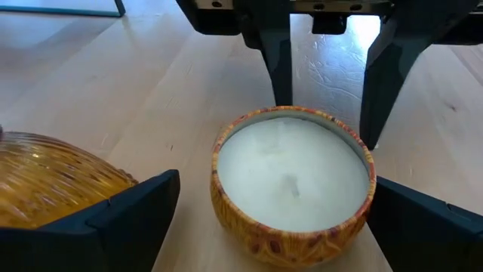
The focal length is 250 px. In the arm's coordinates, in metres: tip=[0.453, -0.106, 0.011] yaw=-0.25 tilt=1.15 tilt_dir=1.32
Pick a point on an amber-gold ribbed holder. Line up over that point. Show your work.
Amber-gold ribbed holder: at (45, 181)
Going straight down, the gripper lands at: (266, 181)
Gap right in the image ≈ -0.076 m
Gap up in the image ≈ -0.017 m
Image right, in the arm's axes = (cos(yaw), sin(yaw)) = (cos(-0.25), sin(-0.25)) = (0.969, -0.247)
Image up, in the arm's axes = (-sin(yaw), cos(yaw)) = (0.247, 0.969)
Move = gap right · image right + gap up · image up = -0.076 · (0.969, -0.247) + (-0.017) · (0.247, 0.969) = (-0.078, 0.002) m
Target = tip + move = (0.453, -0.106) + (-0.078, 0.002) = (0.375, -0.104) m
Length of the move = √((-0.078)² + 0.002²) = 0.078 m
Lined up to begin with (within 0.02 m)? 0.078 ≥ 0.02, so no
